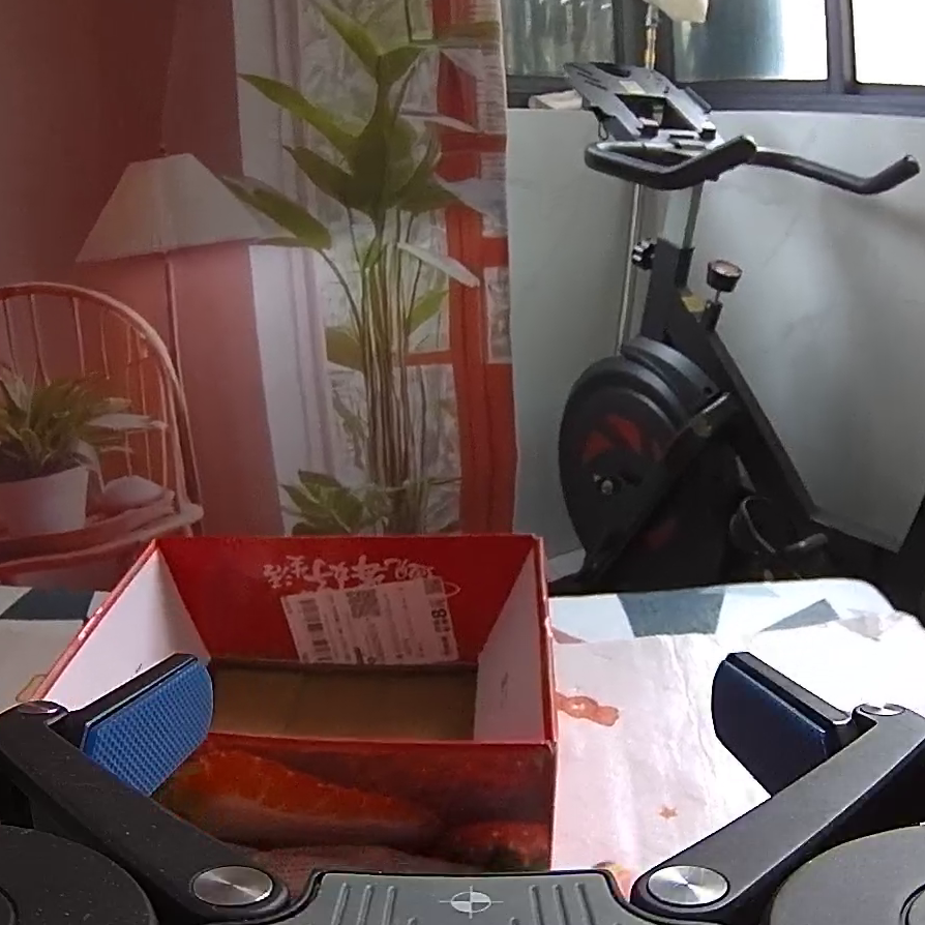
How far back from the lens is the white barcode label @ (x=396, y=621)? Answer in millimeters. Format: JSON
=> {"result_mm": 601}
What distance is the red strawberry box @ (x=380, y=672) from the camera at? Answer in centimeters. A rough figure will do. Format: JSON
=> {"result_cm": 62}
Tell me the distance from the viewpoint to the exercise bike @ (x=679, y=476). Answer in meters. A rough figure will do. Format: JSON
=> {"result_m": 1.25}
